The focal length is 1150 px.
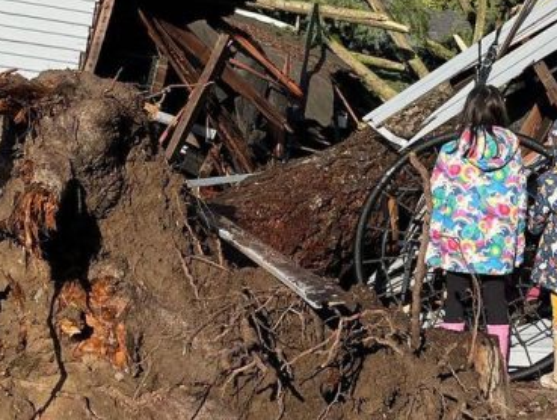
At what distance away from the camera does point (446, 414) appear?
5004 millimetres

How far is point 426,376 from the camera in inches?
199

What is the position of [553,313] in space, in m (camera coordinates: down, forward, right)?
(0.62, 6.82, 1.64)

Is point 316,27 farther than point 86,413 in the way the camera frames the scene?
Yes

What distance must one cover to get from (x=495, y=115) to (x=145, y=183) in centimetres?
211

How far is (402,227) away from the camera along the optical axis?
7.71m

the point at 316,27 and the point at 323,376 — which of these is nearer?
the point at 323,376

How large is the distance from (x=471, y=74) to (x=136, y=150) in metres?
3.40

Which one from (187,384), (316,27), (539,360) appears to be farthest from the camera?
(316,27)

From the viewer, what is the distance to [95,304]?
4.96 metres

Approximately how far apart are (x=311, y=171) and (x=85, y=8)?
4642mm

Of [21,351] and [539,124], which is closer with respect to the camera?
[21,351]

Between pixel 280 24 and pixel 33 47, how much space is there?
11.0 ft

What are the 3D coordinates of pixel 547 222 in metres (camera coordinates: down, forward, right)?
(0.08, 6.65, 1.57)

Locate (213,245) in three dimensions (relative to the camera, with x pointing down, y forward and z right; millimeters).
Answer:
(160, 5359, -294)

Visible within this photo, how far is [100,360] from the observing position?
4.92 metres

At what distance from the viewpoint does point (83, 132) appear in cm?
473

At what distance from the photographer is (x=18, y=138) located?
16.1 feet

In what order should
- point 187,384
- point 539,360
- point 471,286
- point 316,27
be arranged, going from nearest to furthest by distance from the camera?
point 187,384 → point 471,286 → point 539,360 → point 316,27

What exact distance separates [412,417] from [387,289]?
103 inches

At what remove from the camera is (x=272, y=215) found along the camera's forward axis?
719 centimetres

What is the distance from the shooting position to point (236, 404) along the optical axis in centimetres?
474

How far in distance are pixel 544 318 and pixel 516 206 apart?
5.44 ft
